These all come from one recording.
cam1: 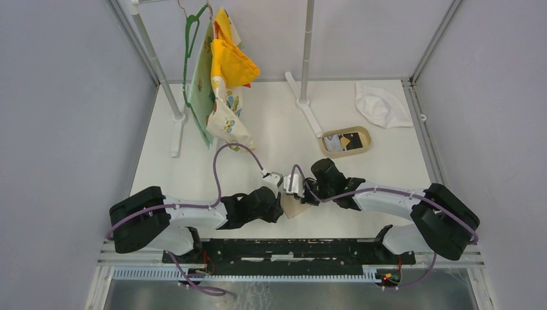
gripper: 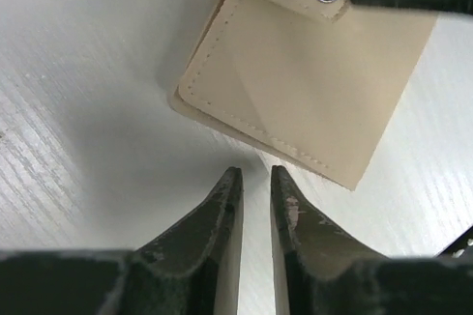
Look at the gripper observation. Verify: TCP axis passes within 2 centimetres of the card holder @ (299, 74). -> No
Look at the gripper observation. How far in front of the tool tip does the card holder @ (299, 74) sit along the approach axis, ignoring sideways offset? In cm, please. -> 1.8 centimetres
